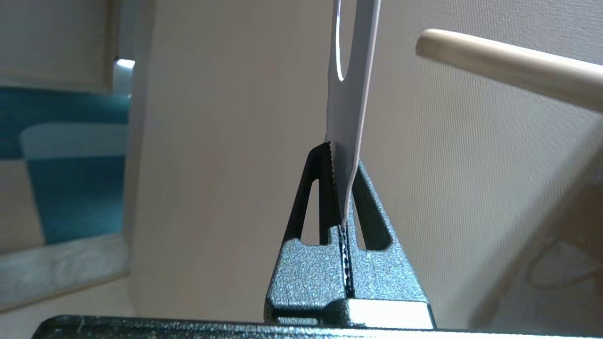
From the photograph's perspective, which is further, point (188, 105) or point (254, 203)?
point (188, 105)

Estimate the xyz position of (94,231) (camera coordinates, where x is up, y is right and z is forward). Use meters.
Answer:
(-0.248, -0.871, 1.255)

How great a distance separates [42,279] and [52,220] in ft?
1.135

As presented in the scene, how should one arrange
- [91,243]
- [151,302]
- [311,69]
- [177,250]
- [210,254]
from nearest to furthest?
[311,69] → [210,254] → [177,250] → [151,302] → [91,243]

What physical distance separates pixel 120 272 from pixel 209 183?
0.875m

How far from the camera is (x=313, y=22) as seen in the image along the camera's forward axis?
29.6 centimetres

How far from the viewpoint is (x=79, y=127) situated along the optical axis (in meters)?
1.989

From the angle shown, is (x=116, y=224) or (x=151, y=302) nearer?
(x=151, y=302)

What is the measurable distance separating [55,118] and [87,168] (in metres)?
0.746

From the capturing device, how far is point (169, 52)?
24.30 inches

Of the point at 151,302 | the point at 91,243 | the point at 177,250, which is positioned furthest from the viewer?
the point at 91,243

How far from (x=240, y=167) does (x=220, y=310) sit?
0.243 m

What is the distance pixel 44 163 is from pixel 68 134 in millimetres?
382

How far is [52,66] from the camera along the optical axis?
2442mm

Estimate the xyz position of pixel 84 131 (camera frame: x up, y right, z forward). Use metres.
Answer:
(0.264, -1.431, 1.963)

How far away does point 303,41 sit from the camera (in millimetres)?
309

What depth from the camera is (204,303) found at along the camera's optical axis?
53.8 cm

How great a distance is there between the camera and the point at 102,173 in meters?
1.609

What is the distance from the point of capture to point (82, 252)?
1135 millimetres

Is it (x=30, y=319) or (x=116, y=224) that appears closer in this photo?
(x=30, y=319)

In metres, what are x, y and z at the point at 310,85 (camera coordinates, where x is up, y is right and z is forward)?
(0.085, 0.006, 0.303)

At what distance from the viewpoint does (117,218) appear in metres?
1.339

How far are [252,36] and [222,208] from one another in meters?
0.245
